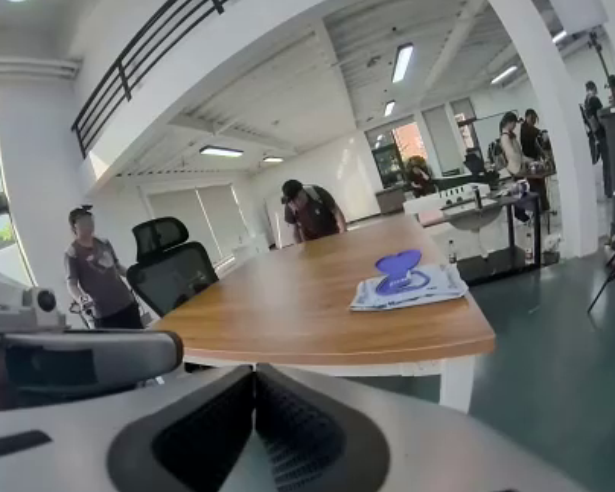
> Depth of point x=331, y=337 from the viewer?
Depth: 43.5 cm.
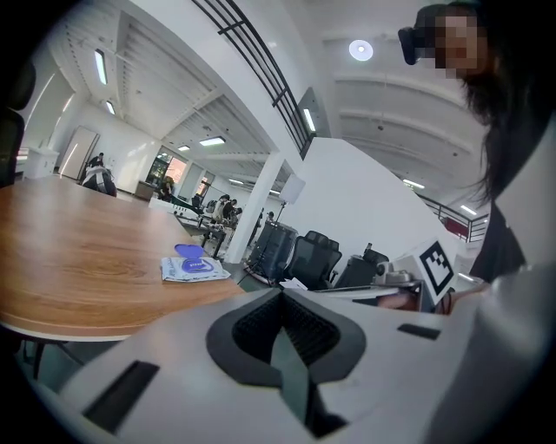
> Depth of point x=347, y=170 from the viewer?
Depth: 271.6 cm.
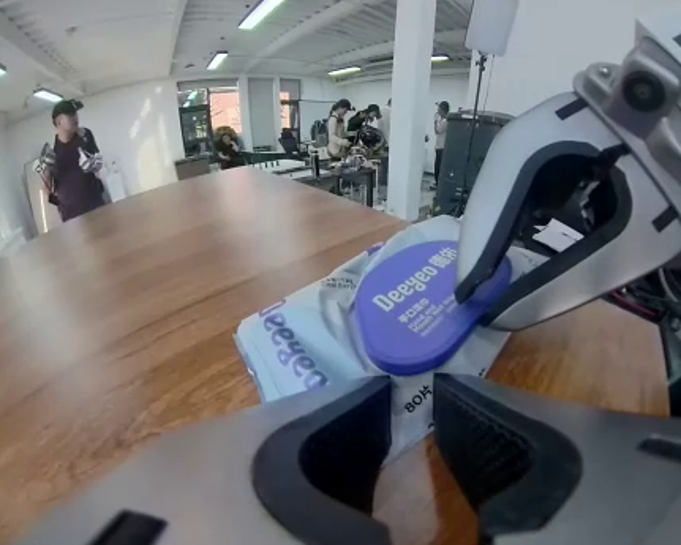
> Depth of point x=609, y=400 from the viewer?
Depth: 7.4 cm.
